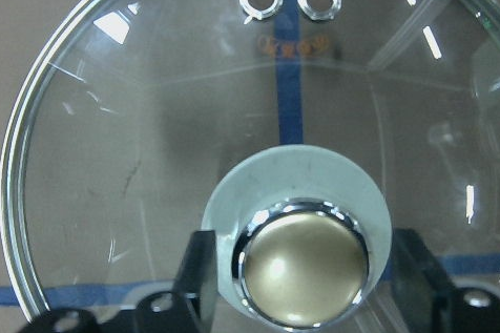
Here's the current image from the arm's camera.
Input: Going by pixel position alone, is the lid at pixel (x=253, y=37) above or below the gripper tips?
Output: above
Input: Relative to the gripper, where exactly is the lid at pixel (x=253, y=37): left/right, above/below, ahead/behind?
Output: left 0.8 inches; up 2.8 inches; forward 2.3 inches
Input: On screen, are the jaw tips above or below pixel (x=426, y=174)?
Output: below
